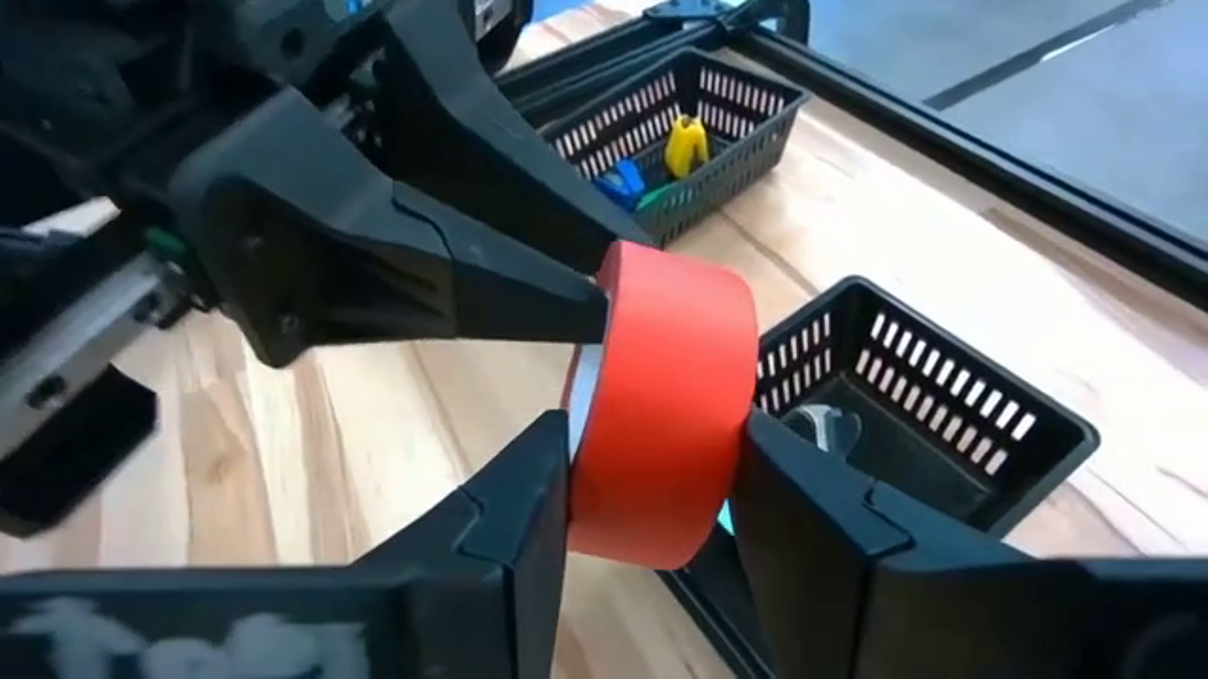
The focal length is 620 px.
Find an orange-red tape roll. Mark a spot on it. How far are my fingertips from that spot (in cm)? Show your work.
Where the fingertips would meet: pixel (660, 441), depth ≈ 10.9 cm
Orange-red tape roll: pixel (661, 385), depth ≈ 9.2 cm
Forward = object depth - fingertip depth = 9.2 - 10.9 = -1.7 cm
Right of the fingertips ≈ -0.2 cm
Down from the fingertips ≈ -1.1 cm
Straight-line distance = √(forward² + right² + down²) = √((-1.7)² + (-0.2)² + (-1.1)²) = 2.0 cm
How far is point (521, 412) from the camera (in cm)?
32.7
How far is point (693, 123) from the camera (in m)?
0.41
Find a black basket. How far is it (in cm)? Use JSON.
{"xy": [971, 440], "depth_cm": 26.0}
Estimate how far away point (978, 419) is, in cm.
25.1
